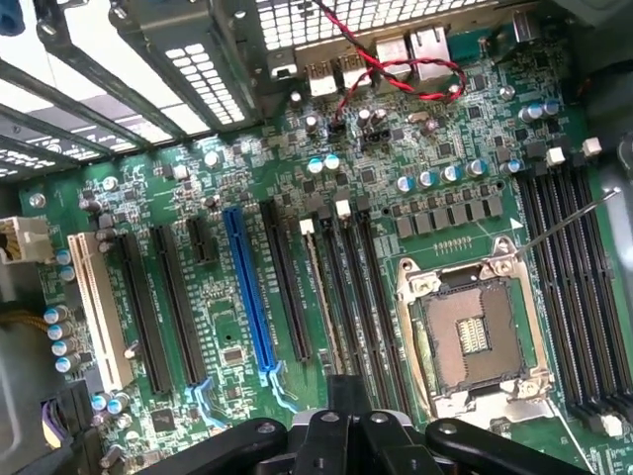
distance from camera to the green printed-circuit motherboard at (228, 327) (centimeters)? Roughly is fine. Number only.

22

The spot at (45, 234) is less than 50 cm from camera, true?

Yes.

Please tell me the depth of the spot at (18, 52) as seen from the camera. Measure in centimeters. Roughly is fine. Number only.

11

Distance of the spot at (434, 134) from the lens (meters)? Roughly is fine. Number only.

0.22

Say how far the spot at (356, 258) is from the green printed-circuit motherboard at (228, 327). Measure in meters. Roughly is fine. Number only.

0.08

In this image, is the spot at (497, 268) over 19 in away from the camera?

No.

